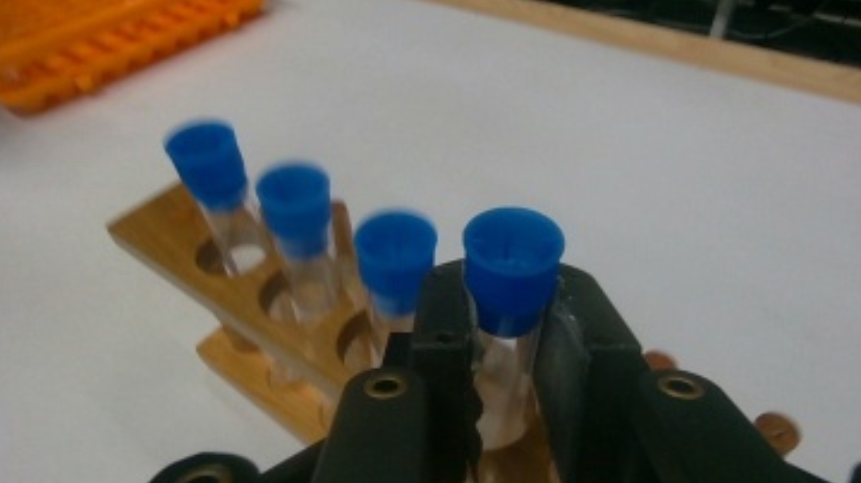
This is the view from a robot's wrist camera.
**Question:** Swinging the camera right or left would put the blue-capped tube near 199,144 farther from the centre of view. Which is it?
A. left
B. right
**Answer:** B.

**Question:** If the blue cap near 398,237 and the blue-capped tube traded places, would the blue cap near 398,237 end up to the right or left of the blue-capped tube?
A. right
B. left
**Answer:** B.

**Question:** In a y-up frame laid over the photo, is the y component of the offset vector from the blue cap near 398,237 toward the blue-capped tube negative or positive?
A. positive
B. negative
**Answer:** A.

**Question:** First claim: the blue-capped tube is closer to the camera than the blue cap near 398,237. Second claim: the blue cap near 398,237 is closer to the camera than the blue-capped tube. Which should be accepted, the second claim or the first claim?
A. the first claim
B. the second claim
**Answer:** B.

